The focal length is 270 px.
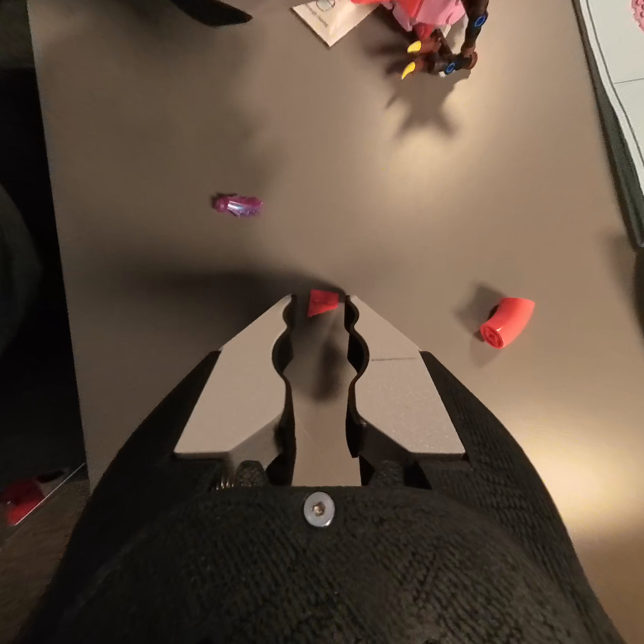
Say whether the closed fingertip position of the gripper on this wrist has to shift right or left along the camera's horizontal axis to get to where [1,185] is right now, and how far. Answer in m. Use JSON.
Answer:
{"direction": "left", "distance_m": 0.291}

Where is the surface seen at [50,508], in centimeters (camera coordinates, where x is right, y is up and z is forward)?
(-80.1, -55.0, 79.6)

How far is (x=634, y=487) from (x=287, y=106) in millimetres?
292

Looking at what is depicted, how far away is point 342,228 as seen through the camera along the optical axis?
159mm

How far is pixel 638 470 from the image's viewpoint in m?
0.15

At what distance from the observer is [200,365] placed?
0.09 metres

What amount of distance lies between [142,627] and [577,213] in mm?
238

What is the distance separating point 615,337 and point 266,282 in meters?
0.20

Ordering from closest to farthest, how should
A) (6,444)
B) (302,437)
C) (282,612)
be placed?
(282,612) < (302,437) < (6,444)

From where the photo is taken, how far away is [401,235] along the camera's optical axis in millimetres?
159

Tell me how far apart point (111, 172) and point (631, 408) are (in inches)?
12.95

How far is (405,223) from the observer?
0.16 meters

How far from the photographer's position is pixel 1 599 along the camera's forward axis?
2.516 feet

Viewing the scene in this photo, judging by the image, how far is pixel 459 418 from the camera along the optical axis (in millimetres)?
71

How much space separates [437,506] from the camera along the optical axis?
0.166 feet

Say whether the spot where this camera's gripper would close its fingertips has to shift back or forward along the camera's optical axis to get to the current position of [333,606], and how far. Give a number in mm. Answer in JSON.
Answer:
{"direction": "back", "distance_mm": 114}

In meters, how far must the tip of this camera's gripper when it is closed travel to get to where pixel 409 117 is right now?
0.12

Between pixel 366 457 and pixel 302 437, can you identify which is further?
pixel 302 437

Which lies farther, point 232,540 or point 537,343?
point 537,343

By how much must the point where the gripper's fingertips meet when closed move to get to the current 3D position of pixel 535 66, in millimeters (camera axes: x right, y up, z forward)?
(132, 143, 13)

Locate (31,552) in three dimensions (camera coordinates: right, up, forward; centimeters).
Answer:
(-83.8, -66.6, 78.0)

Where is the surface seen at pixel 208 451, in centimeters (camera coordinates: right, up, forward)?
(-2.7, -3.1, 6.4)

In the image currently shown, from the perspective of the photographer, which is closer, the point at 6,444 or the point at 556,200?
the point at 556,200

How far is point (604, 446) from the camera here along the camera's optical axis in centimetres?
14.8

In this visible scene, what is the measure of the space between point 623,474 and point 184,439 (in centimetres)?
22.0

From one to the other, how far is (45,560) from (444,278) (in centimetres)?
128.4

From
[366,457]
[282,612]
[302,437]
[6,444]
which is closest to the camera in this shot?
[282,612]
